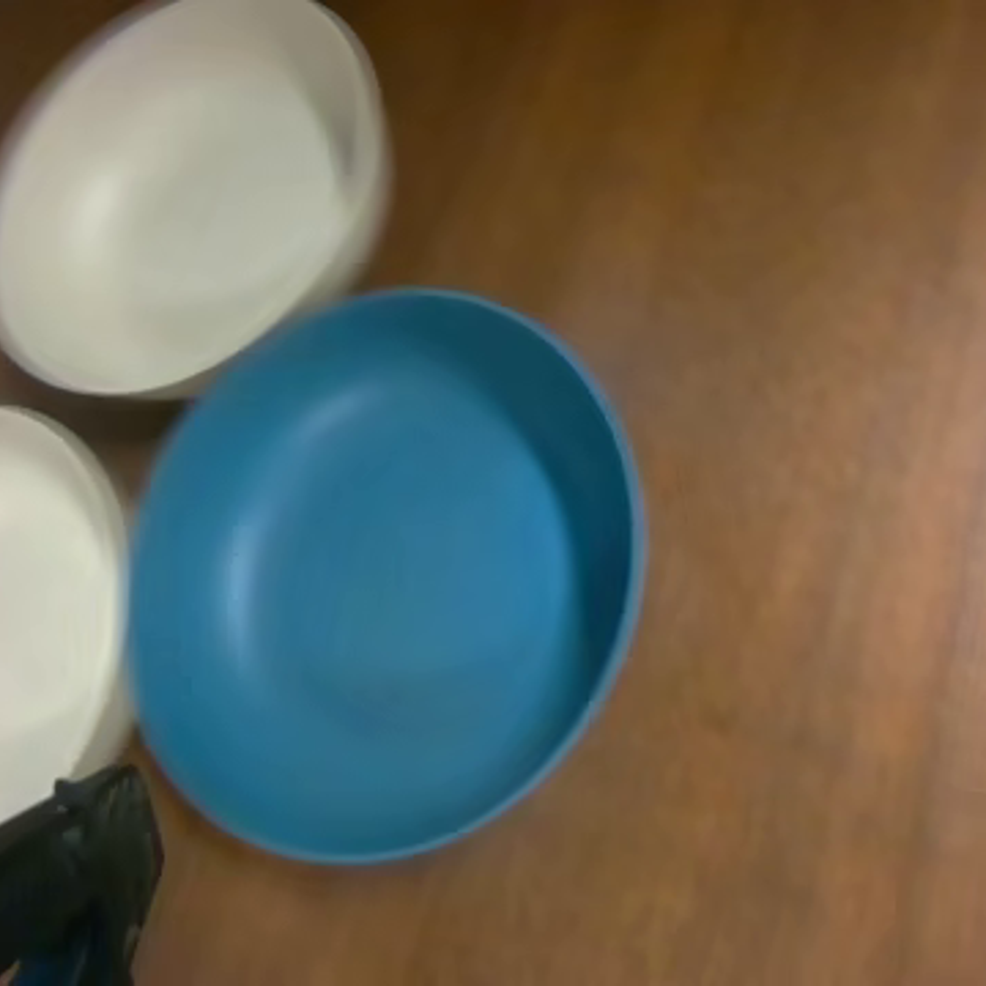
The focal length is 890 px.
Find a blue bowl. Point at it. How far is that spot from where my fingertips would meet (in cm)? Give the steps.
Where the fingertips would meet: at (579, 816), depth ≈ 9.5 cm
Blue bowl: at (390, 538), depth ≈ 35.5 cm
Ahead = object depth - fingertip depth = 35.5 - 9.5 = 26.0 cm
Right of the fingertips ≈ -7.6 cm
Down from the fingertips ≈ -1.5 cm
Total distance = √(ahead² + right² + down²) = √(26.0² + (-7.6)² + (-1.5)²) = 27.1 cm
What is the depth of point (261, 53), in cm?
43.0
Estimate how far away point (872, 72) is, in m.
0.358
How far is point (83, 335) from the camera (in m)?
0.413
